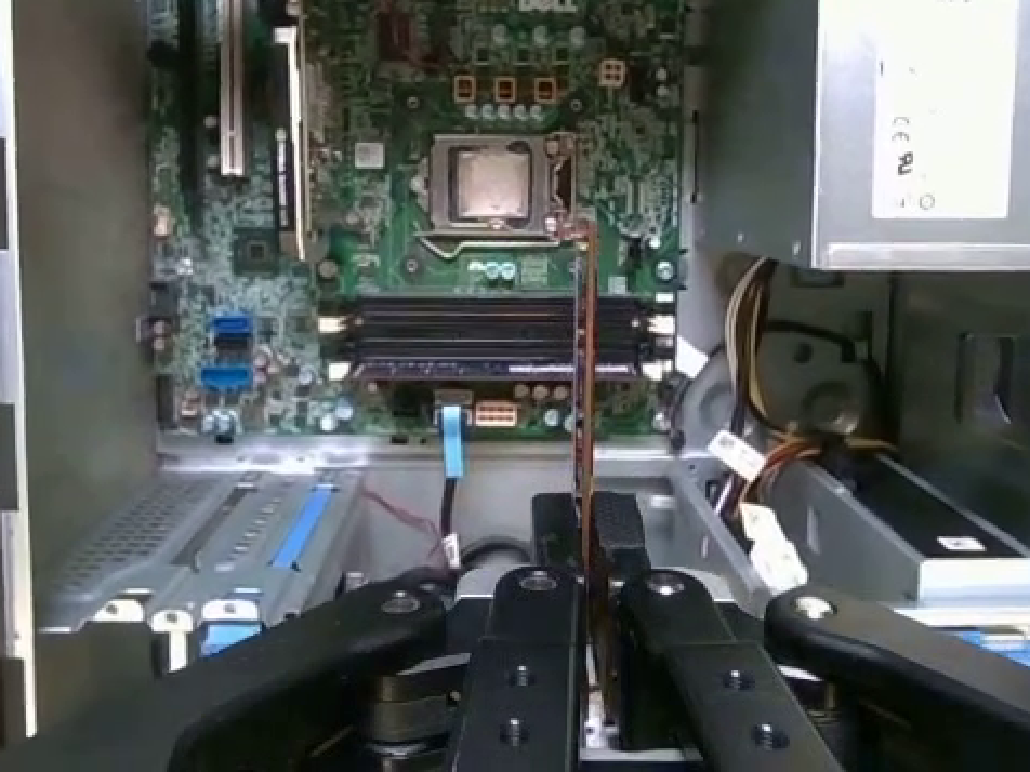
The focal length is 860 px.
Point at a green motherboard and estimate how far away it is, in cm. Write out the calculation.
Pixel: (386, 115)
Edge pixels: (150, 159), (678, 165)
Span in pixels = √((678 − 150)² + (165 − 159)²) = 528 px
Physical span ≈ 24.3 cm
Depth = focal length × physical span ÷ span in pixels = 860 × 24.3 ÷ 528 = 39.6 cm
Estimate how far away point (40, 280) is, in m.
0.298
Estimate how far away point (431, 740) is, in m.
0.105
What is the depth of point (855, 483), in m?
0.343
